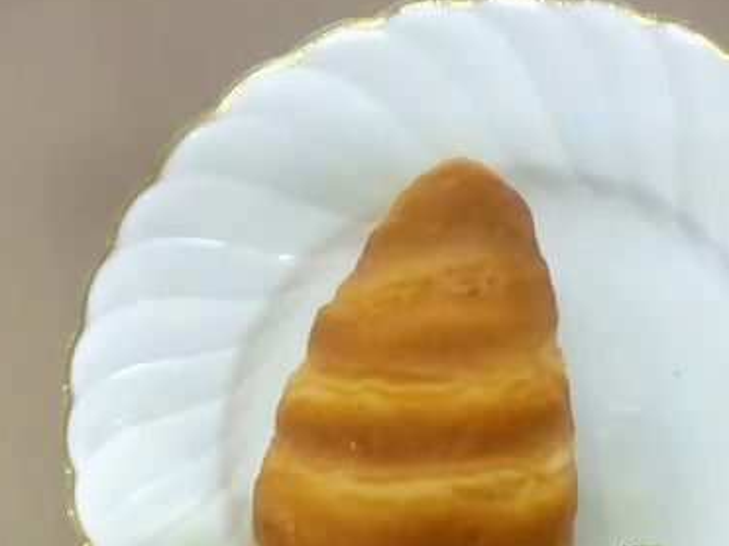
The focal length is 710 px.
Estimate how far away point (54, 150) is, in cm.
16.1
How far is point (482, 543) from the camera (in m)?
0.128
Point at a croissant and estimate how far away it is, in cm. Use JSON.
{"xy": [417, 486], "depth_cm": 13.0}
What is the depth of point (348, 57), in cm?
13.9
